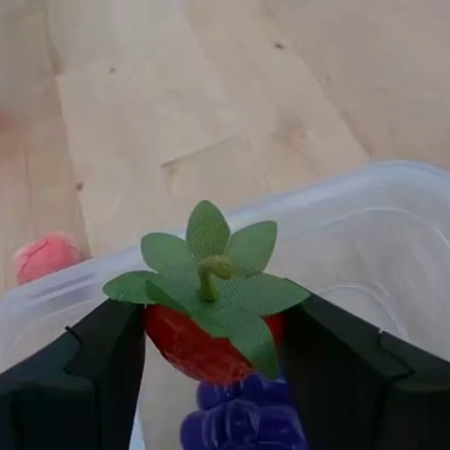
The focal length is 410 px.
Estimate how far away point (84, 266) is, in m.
0.14
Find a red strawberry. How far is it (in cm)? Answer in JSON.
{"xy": [199, 354], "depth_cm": 8.4}
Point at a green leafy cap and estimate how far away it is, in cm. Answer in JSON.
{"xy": [208, 280], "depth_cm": 8.2}
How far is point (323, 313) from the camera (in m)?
0.08
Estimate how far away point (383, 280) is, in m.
0.16
